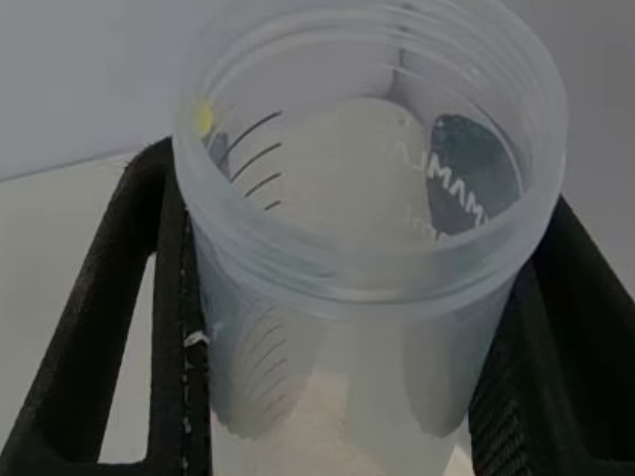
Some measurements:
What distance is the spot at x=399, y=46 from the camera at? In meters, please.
0.158 meters
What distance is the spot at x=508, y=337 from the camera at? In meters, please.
0.137 meters
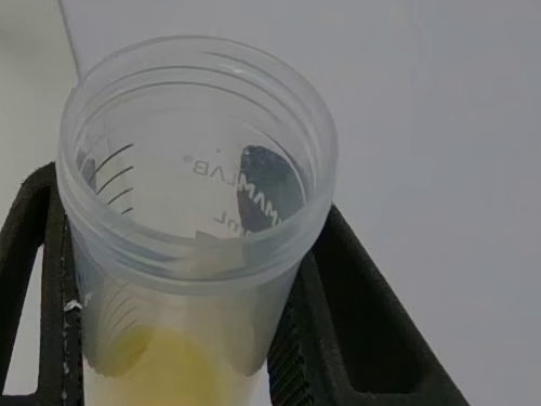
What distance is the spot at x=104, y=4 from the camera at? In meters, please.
0.430 meters
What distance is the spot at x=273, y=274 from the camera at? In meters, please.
0.095 meters
